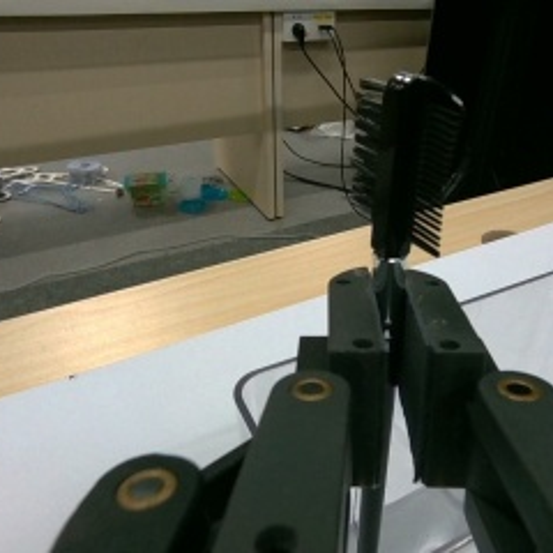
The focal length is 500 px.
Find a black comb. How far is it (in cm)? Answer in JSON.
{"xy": [408, 109], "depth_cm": 9.8}
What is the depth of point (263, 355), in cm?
28.8
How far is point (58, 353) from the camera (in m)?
0.304
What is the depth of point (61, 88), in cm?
131.0
